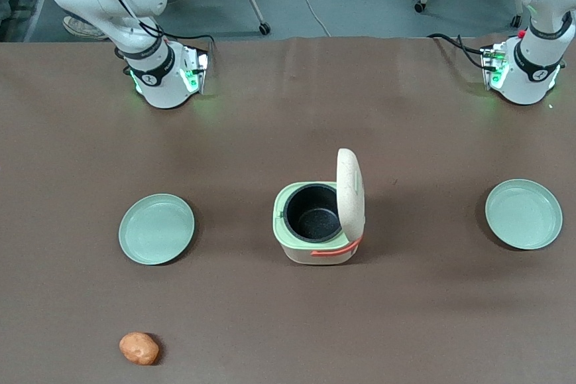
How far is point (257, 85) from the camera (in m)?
1.327
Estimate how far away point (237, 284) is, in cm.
110.8
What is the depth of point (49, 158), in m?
1.243
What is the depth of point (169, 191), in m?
1.189
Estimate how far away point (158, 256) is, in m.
1.129
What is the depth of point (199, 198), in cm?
119.5
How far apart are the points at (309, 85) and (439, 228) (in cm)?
58.1
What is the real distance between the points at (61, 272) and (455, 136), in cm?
111.8
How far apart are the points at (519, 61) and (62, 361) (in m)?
1.380
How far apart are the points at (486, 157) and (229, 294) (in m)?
0.789
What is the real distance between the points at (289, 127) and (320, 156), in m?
0.134
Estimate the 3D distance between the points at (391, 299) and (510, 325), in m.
0.291
